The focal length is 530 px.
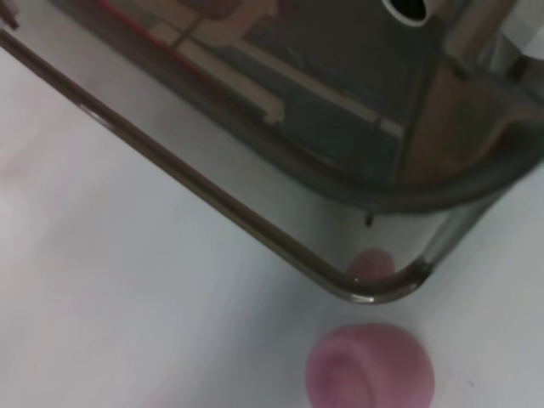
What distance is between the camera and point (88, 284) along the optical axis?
0.350m

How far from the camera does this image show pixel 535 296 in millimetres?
315

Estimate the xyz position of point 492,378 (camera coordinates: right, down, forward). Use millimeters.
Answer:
(135, 103, 306)

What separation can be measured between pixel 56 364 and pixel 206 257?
0.117 meters

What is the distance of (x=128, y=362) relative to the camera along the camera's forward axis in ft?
1.106

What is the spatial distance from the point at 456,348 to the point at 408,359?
3.1 centimetres

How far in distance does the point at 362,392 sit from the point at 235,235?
0.399 ft

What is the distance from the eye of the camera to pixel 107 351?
1.114 feet

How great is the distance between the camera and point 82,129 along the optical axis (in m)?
0.374

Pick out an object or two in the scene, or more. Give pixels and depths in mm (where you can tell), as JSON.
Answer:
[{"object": "drawer", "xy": [256, 127]}, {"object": "peach", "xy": [370, 372], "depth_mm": 300}]

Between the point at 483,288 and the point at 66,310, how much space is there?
26.2 cm

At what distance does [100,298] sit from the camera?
0.347 metres

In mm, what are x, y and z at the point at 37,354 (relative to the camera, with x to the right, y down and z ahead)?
(-142, 101, 344)

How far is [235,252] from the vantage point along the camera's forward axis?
34.3 cm

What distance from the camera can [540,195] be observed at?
1.080ft
